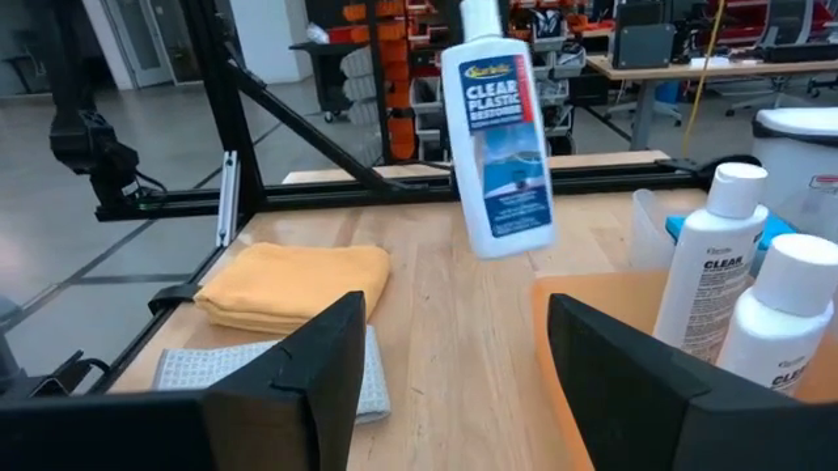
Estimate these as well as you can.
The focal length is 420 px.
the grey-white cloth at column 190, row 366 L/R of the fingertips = left
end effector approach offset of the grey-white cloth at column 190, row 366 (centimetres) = 20.9
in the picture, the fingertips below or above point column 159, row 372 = above
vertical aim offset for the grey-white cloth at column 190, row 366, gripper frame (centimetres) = down by 18.0
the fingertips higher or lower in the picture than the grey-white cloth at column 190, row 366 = higher
